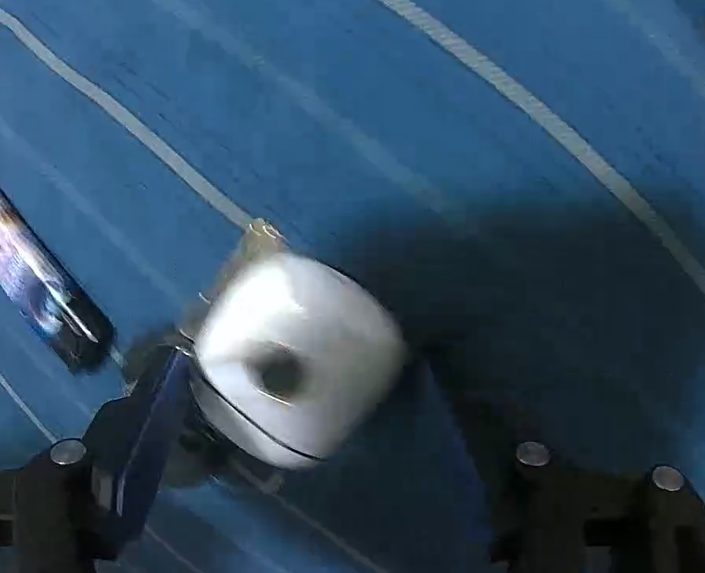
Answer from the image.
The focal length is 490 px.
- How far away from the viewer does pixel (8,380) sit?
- 0.186 m, roughly.
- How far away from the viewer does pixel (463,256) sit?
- 0.128 m, roughly.
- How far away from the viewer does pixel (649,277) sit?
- 0.119 m, roughly.
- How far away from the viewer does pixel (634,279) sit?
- 0.120 m, roughly.
